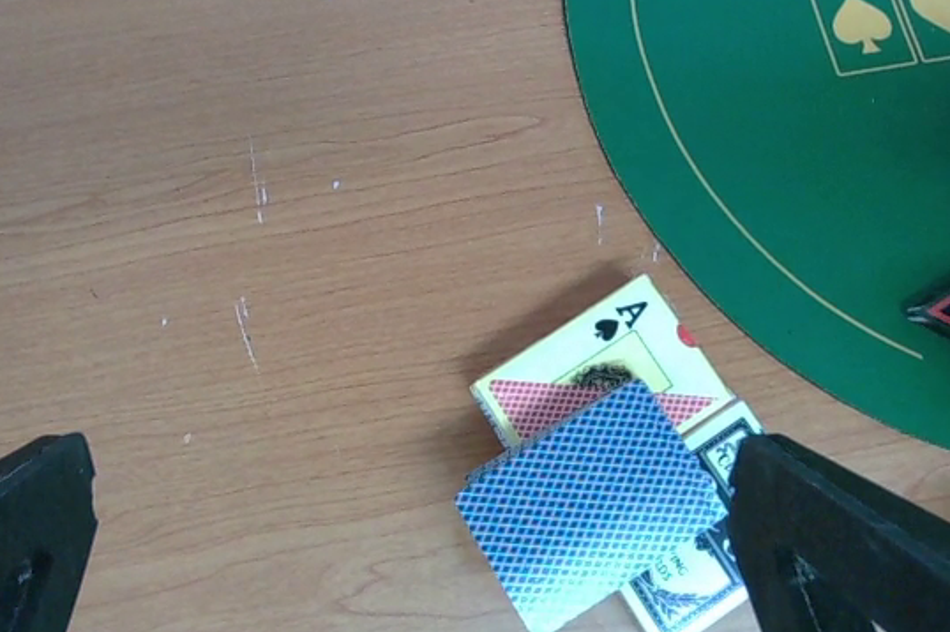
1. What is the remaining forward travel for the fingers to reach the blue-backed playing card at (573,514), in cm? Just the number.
12.6
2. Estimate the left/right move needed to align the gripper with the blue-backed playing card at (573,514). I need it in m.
right: 0.064
